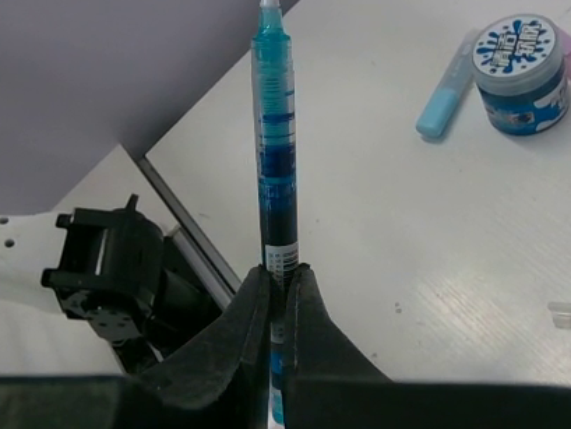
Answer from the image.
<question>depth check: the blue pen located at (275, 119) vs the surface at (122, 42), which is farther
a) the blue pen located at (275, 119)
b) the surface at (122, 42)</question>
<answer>b</answer>
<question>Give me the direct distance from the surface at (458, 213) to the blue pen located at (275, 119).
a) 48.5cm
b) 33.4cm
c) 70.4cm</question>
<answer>b</answer>
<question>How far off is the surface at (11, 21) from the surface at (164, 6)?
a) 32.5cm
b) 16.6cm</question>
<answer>b</answer>
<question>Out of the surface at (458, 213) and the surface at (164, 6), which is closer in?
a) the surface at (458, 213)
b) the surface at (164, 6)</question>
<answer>a</answer>
